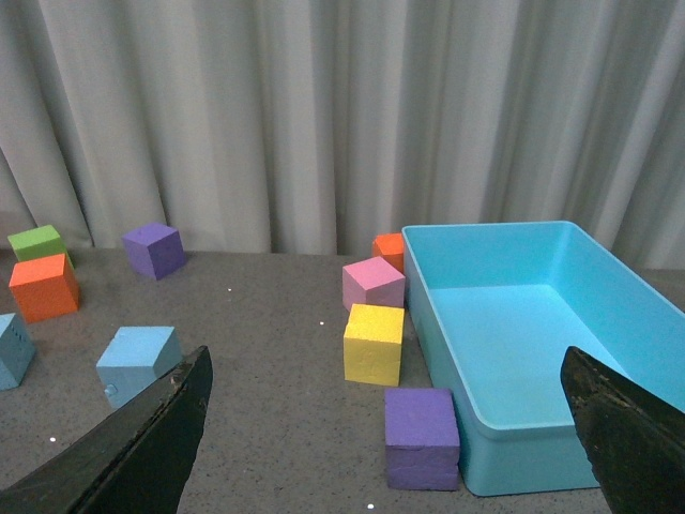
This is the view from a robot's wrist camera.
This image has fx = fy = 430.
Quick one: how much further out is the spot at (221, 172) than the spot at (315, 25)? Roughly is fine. roughly 100 mm
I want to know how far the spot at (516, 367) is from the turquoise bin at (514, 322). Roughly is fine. roughly 82 mm
